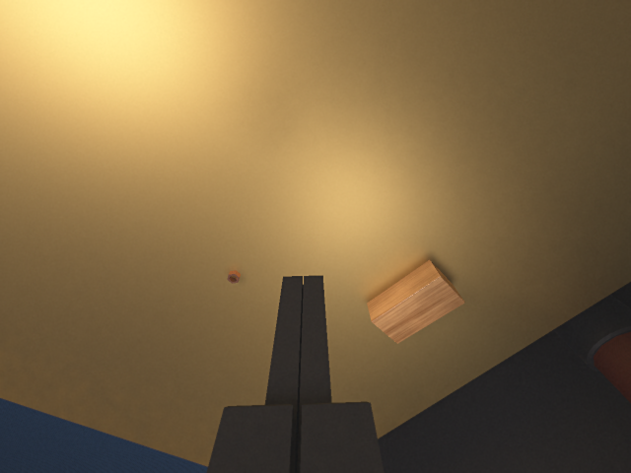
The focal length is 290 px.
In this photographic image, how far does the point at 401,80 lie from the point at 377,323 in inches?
9.70

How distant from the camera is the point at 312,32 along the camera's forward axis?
22.3 centimetres

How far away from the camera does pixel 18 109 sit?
0.247 metres

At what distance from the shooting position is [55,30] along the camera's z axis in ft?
0.725

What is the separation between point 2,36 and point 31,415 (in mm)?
2620

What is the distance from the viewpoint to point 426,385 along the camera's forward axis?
43.3cm

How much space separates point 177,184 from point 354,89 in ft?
0.614

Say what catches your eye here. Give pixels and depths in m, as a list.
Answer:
- block (414, 303): 0.313 m
- nut (234, 279): 0.333 m

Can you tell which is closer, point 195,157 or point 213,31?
point 213,31

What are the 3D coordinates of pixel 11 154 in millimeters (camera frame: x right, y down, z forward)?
(-281, -76, 265)

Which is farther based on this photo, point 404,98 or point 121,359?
point 121,359

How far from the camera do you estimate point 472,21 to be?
221mm

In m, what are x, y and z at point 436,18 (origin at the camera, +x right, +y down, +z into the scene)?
(0.093, -0.167, 0.220)

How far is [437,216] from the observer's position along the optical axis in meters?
0.299

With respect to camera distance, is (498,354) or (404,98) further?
(498,354)

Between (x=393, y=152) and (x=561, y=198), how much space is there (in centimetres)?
18.2

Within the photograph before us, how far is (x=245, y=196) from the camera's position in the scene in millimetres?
287

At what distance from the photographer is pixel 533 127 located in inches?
10.16
